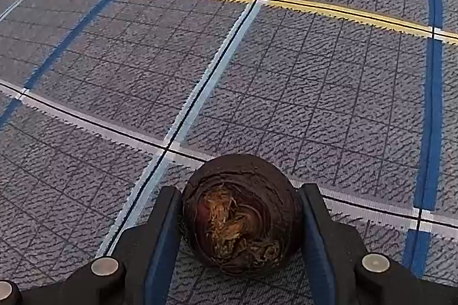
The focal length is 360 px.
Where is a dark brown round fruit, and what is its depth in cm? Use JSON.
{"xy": [242, 217], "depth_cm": 9.6}
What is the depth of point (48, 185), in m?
0.143
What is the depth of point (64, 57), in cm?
19.9
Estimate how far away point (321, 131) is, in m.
0.146
